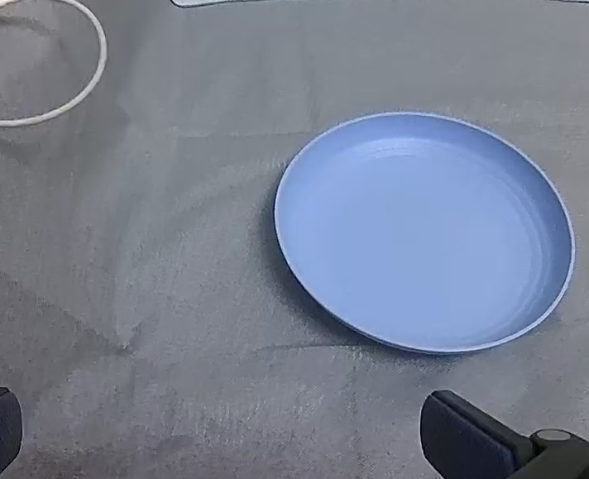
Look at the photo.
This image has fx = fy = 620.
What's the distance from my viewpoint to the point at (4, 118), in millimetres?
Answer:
Approximately 296 millimetres.
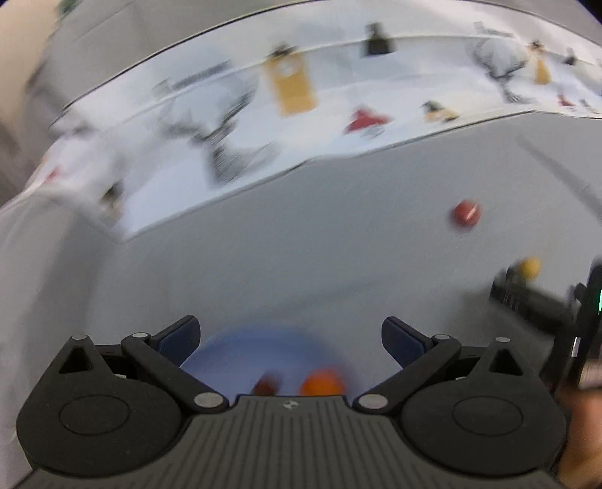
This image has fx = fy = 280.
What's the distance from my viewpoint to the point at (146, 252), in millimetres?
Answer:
Approximately 373 millimetres.
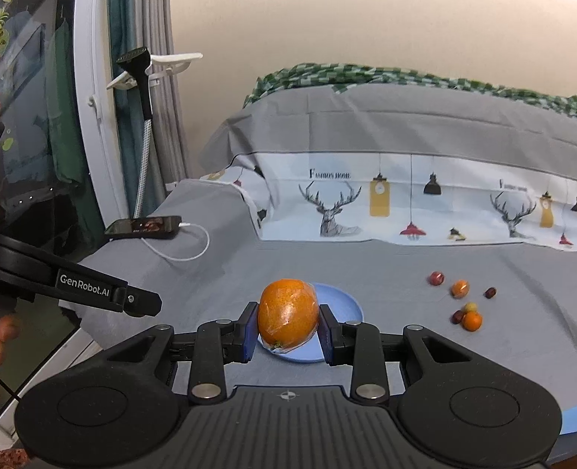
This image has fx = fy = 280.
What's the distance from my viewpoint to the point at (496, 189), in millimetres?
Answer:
Approximately 678 millimetres.
